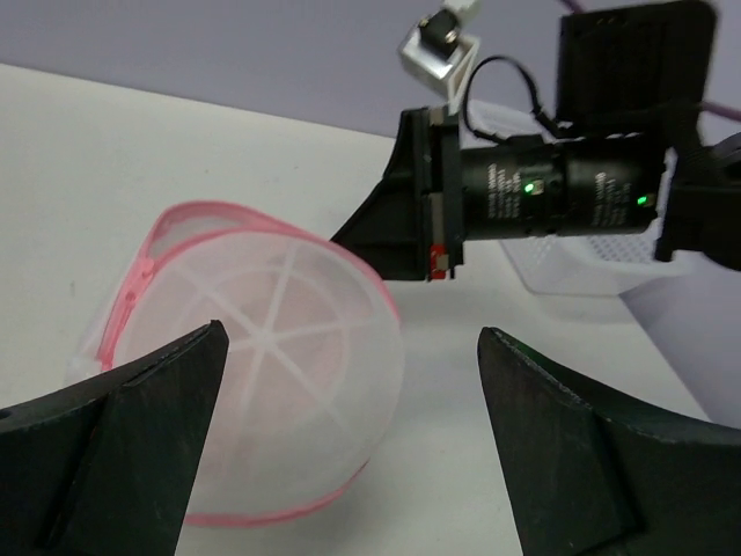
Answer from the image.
With respect to the gripper, is the bag at (x=255, y=383) located on the left or on the right?
[1] left
[2] right
-> 1
Approach-axis distance from fingertips to the bag at (x=255, y=383), please. I need it in m. No need to be exact.
-> 0.02 m
